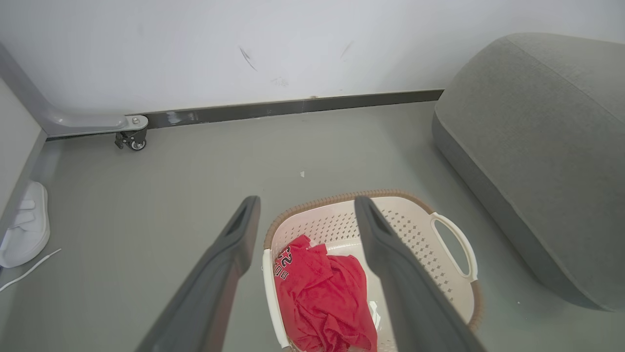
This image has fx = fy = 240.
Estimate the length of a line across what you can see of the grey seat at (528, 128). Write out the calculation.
Physical size ~ 48.7 cm
Edges: (528, 33), (528, 267)
Size in pixels = 267 - 33 = 234 px
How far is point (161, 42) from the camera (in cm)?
48.0
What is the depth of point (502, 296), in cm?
47.8
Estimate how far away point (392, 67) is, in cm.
72.2
